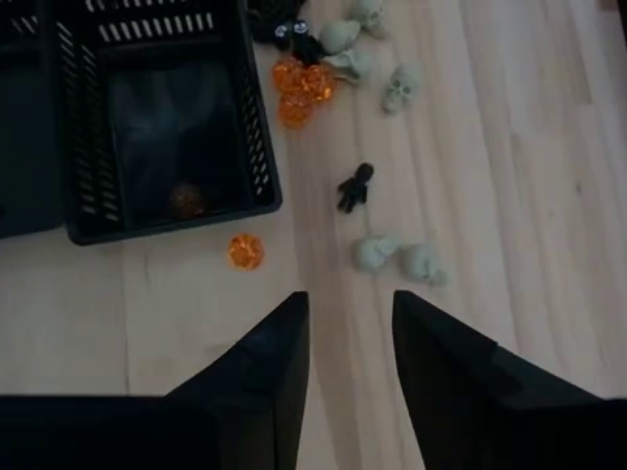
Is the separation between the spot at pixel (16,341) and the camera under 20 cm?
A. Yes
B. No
B
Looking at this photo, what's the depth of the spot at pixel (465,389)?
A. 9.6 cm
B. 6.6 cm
B
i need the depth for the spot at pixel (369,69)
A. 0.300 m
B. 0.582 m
A
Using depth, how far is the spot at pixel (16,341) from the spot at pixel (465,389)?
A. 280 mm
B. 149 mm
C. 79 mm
A
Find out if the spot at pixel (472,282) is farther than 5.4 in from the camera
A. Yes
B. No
A
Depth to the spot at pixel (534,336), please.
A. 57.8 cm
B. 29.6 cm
B
